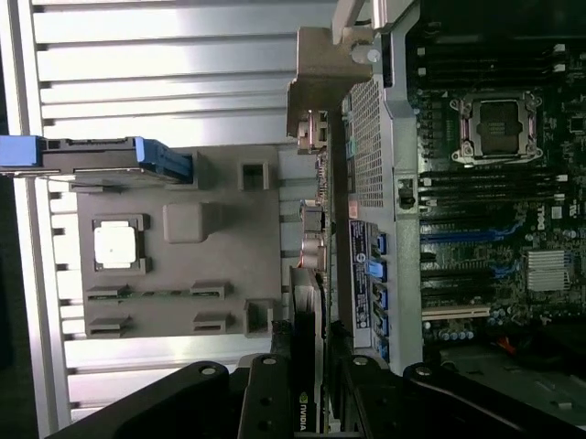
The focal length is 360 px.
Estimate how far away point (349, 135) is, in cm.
37.2
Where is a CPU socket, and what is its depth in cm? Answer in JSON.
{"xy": [497, 121], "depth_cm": 38.7}
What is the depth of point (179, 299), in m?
0.381
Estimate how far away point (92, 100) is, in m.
0.395
